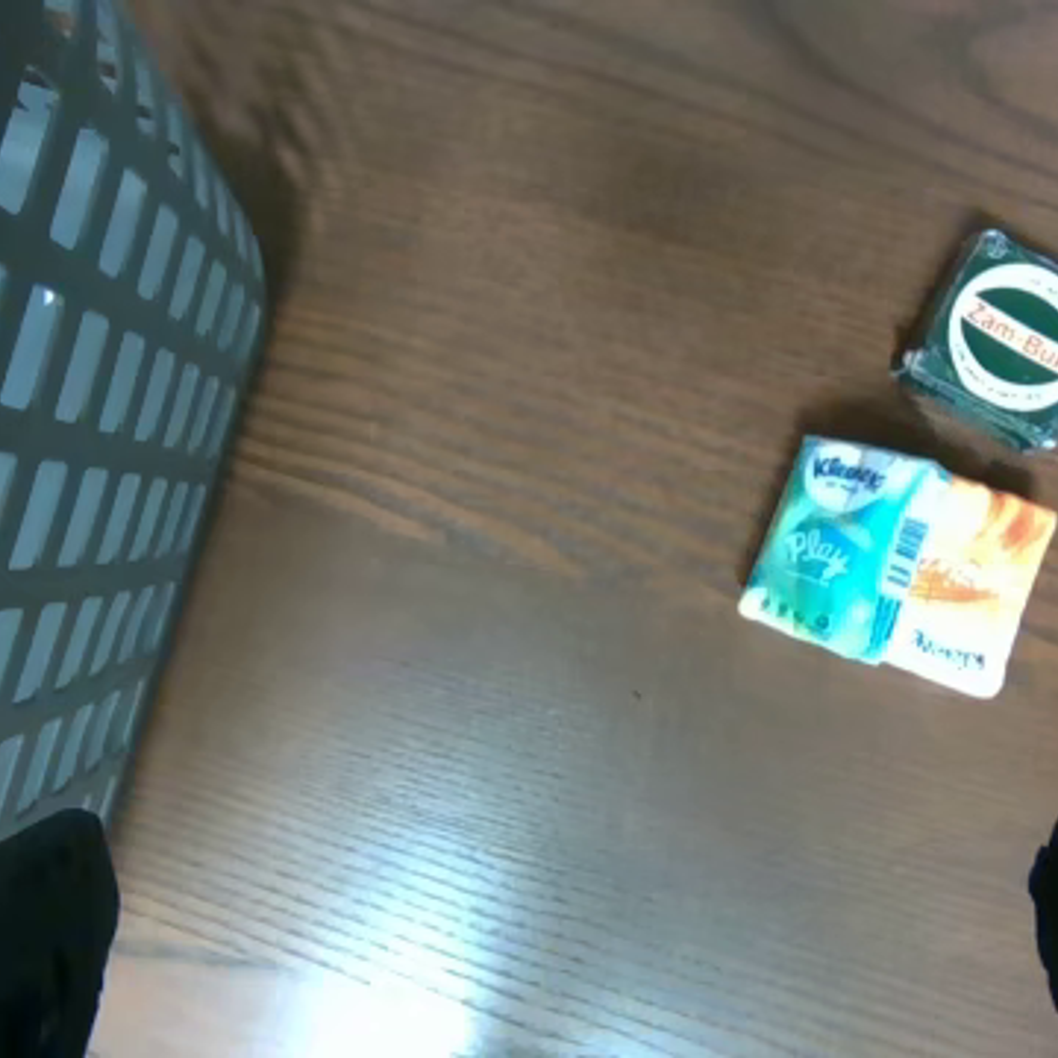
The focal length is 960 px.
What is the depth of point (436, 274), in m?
0.388
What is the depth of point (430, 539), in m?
0.384
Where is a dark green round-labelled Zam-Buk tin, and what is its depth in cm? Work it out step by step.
Location: (1024, 321)
Endpoints: (970, 417), (1057, 264)
Size in pixels = √((1057 - 970)² + (417 - 264)²) = 176 px
Real size ≈ 6.7 cm
Distance from the camera = focal length · real size / size in pixels = 960 · 6.7 / 176 = 36.5 cm
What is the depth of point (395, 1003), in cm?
37.7
